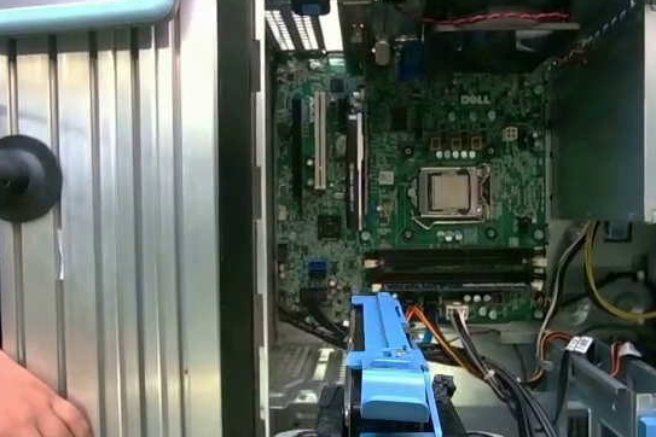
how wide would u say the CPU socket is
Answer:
about 6.6 centimetres
